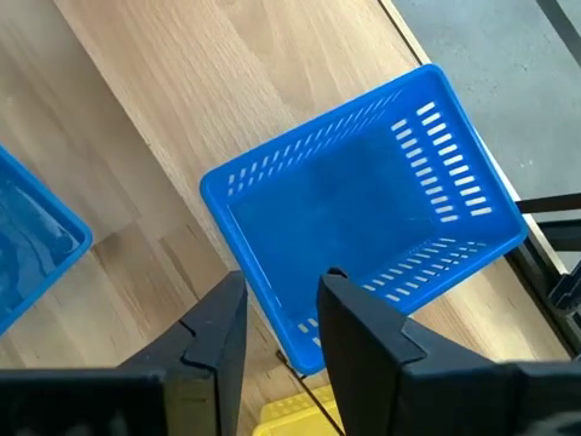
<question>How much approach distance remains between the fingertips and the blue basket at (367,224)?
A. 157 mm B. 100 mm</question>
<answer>A</answer>
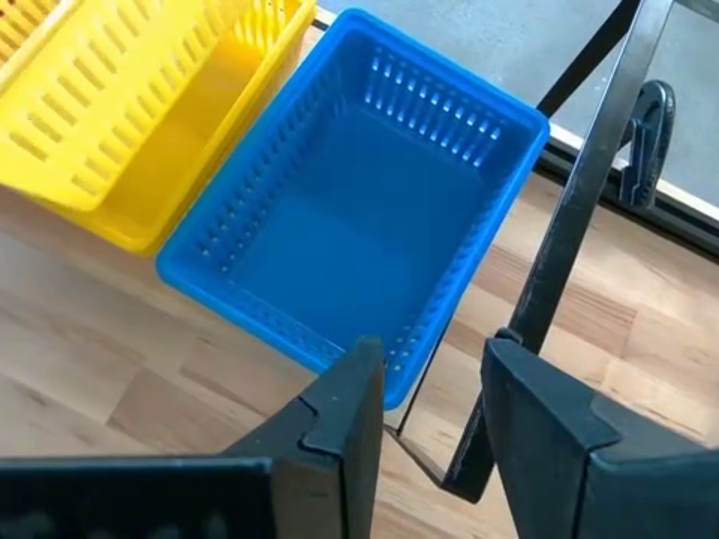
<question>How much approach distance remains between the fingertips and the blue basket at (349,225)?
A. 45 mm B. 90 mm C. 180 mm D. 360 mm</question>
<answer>C</answer>
